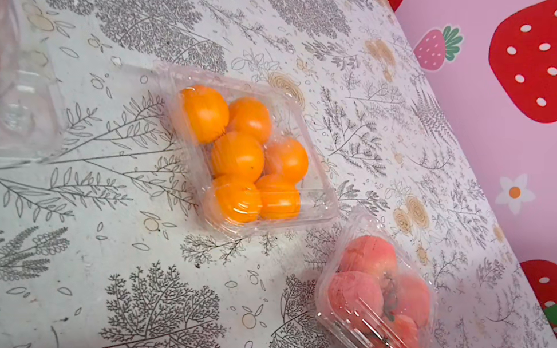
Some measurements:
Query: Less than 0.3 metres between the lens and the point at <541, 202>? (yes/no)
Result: No
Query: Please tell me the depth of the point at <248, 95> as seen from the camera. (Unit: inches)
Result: It's 12.8 inches away.
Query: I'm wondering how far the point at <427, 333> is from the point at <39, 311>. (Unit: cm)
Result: Estimated: 22.1 centimetres.
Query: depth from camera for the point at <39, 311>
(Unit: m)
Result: About 0.169 metres from the camera.
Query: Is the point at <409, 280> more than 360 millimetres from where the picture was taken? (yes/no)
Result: No
